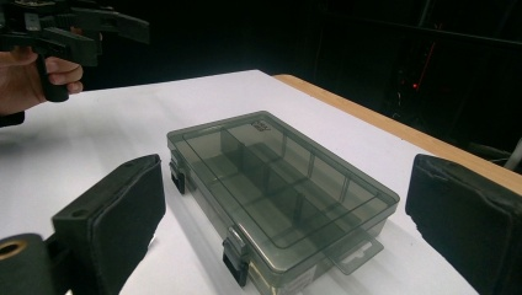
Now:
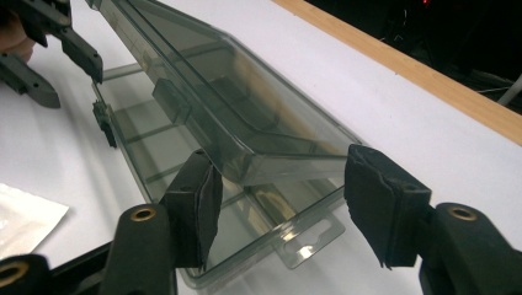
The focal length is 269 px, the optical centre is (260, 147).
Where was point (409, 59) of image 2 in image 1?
[410, 129]
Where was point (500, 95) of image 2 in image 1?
[502, 165]
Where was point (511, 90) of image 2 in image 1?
[511, 160]
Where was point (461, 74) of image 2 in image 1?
[460, 146]
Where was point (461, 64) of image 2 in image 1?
[458, 137]
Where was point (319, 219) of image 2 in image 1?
[362, 239]
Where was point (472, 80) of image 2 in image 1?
[471, 152]
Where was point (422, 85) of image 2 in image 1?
[425, 149]
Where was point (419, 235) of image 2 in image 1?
on the gripper
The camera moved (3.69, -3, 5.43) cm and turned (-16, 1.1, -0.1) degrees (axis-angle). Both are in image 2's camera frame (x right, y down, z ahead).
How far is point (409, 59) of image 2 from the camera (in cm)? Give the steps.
Match in image 1: (410, 129)
Lens distortion: small
Without the rotation = (410, 129) rotated by (16, -1.1, 0.1) degrees = (412, 51)
Parallax in y = 51 - 59 = -8 px, too small to triangulate
Depth: about 40.6 cm
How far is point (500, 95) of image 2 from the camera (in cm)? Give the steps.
Match in image 1: (502, 165)
Lens distortion: small
Without the rotation = (502, 165) rotated by (16, -1.1, 0.1) degrees = (498, 90)
Parallax in y = 90 - 95 = -5 px, too small to triangulate
Depth: about 143.2 cm
